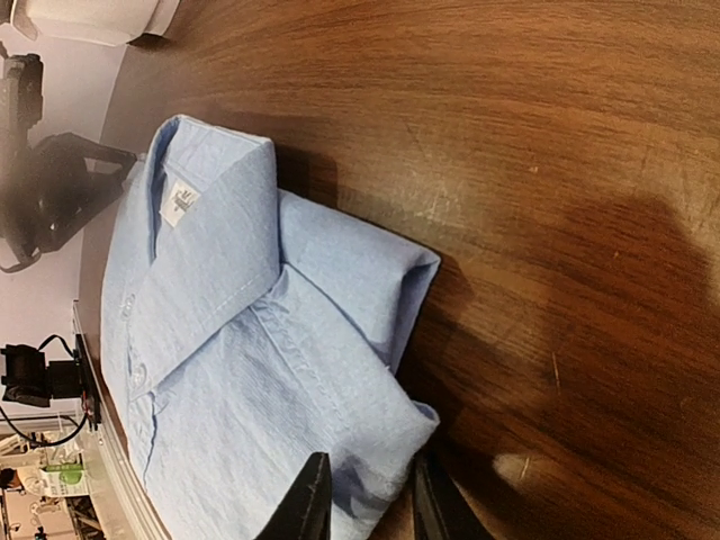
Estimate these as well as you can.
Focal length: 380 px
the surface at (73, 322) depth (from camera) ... 63cm.
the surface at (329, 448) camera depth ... 10cm.
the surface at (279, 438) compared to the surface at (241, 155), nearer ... The surface at (279, 438).
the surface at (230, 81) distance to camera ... 19cm.
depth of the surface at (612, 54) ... 7cm.
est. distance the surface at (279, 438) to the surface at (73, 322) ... 78cm.
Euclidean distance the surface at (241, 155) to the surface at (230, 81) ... 9cm.
